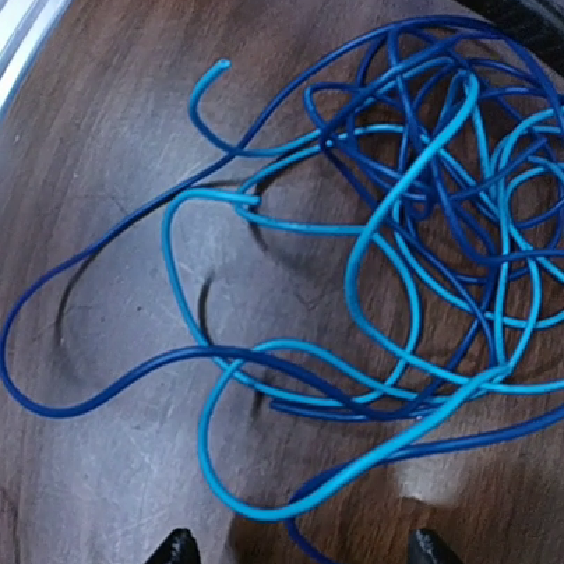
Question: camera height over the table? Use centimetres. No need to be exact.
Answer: around 11 cm

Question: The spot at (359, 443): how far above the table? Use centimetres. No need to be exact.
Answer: around 0 cm

